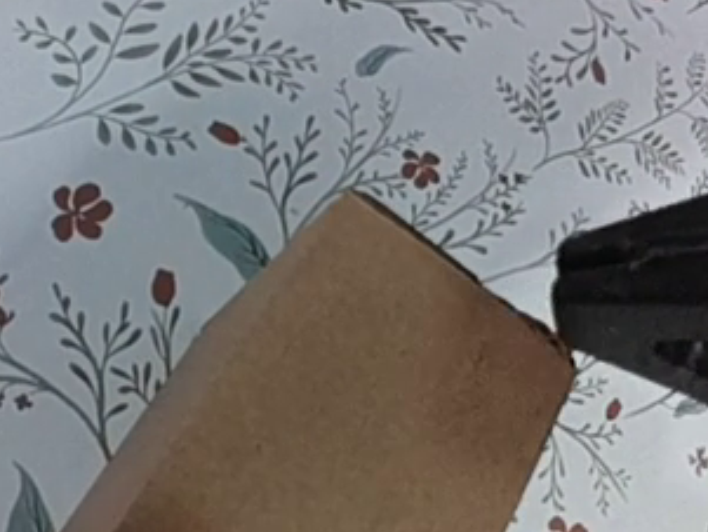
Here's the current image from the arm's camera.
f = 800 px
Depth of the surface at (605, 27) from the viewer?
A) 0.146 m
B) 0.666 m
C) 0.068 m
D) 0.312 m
D
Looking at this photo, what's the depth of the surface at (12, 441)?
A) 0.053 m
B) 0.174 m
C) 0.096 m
B
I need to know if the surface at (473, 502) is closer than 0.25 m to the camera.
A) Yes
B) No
A
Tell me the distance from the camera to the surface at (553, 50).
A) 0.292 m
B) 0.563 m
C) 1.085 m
A
